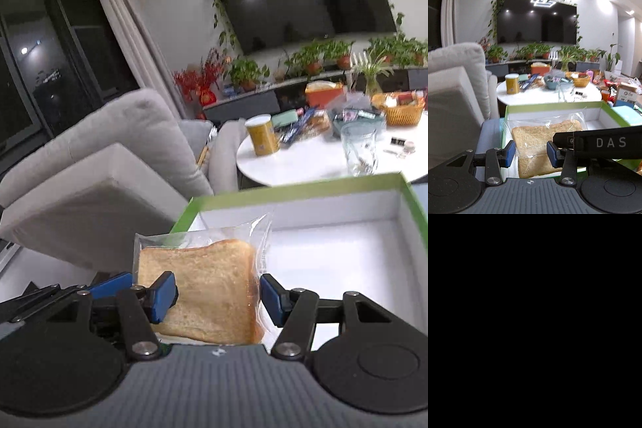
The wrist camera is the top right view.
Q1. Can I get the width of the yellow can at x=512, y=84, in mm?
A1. approx. 79 mm

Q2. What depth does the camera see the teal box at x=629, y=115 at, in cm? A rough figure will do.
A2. approx. 37 cm

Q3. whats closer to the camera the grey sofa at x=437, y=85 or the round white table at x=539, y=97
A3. the grey sofa

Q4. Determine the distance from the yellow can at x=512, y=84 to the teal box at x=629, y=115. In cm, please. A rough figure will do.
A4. approx. 65 cm

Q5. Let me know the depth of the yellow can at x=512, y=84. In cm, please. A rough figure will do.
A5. approx. 76 cm

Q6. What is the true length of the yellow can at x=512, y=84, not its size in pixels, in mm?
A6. approx. 136 mm

